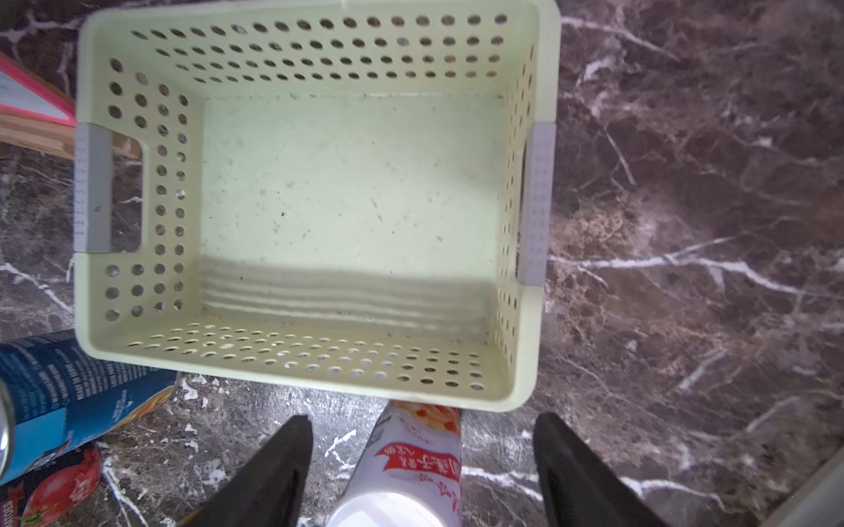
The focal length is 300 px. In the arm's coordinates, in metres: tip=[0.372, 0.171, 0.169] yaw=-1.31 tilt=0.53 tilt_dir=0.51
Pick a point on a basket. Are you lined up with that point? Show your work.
Basket: at (344, 132)
Spot straight below the gripper: (446, 337)
Gap right in the picture: about -0.086 m
Gap up in the picture: about 0.160 m
Picture right, in the arm's axes = (cos(yaw), sin(yaw)) = (cos(-1.31), sin(-1.31)) = (0.258, -0.966)
Picture up, in the arm's axes = (-sin(yaw), cos(yaw)) = (0.966, 0.258)
Move = gap right * picture right + gap up * picture up = -0.086 * (0.258, -0.966) + 0.160 * (0.966, 0.258) = (0.132, 0.124) m
Target = tip + move = (0.372, 0.171) + (0.132, 0.124) = (0.504, 0.295) m
Distance to move = sqrt(0.132^2 + 0.124^2) = 0.181 m
Lined up (within 0.02 m)? 0.181 >= 0.02, so no
